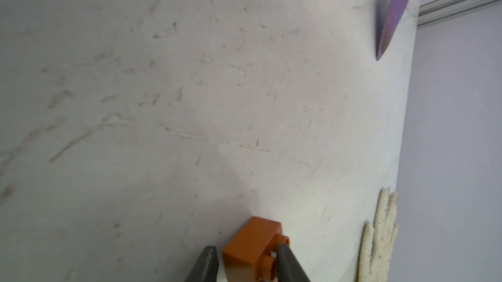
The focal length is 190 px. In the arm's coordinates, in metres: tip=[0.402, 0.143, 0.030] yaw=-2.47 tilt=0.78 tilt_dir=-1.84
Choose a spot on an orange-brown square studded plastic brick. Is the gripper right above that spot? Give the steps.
Orange-brown square studded plastic brick: pixel (248, 254)
Where the gripper would land: (245, 255)
Offset right in the picture ≈ -0.001 m
Offset up in the picture ≈ 0.003 m
Picture right, in the arm's axes = (cos(yaw), sin(yaw)) = (cos(-2.47), sin(-2.47)) = (-0.783, -0.622)
Picture up, in the arm's axes = (-sin(yaw), cos(yaw)) = (0.622, -0.783)
Move = offset right * picture right + offset up * picture up = -0.001 * (-0.783, -0.622) + 0.003 * (0.622, -0.783) = (0.003, -0.002) m
New position = tip + move = (0.402, 0.143) + (0.003, -0.002) = (0.405, 0.141) m
Distance to move = sqrt(0.003^2 + (-0.002)^2) = 0.004 m
Lined up (within 0.02 m)? 0.004 < 0.02, so yes
